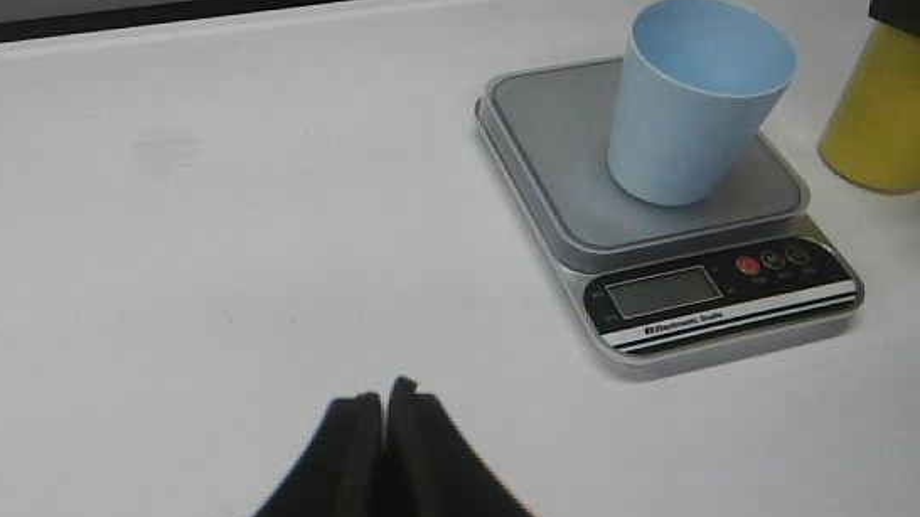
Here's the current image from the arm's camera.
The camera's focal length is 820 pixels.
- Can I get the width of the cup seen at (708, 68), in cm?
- roughly 7.2cm
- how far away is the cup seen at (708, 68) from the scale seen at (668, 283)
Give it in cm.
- Approximately 11.1cm.
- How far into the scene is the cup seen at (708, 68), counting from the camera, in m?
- I'd say 0.420m.
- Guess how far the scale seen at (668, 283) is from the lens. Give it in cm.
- 41.9cm from the camera.
